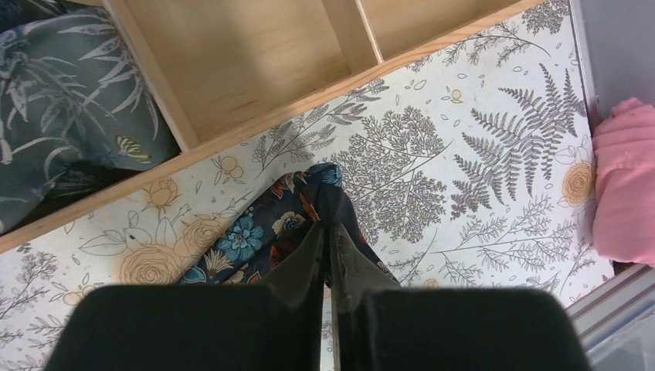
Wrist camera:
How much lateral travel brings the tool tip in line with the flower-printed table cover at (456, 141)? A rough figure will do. About 10 cm right.
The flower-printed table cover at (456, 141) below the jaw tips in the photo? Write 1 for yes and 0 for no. 0.
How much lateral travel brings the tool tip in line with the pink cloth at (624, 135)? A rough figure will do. About 25 cm right.
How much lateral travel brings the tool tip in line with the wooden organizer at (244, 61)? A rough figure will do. About 5 cm left.
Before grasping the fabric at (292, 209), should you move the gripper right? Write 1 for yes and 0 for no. 0
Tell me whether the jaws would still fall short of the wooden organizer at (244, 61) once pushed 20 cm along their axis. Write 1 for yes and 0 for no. 0
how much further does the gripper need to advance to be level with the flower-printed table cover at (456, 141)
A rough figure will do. That'd be 12 cm.
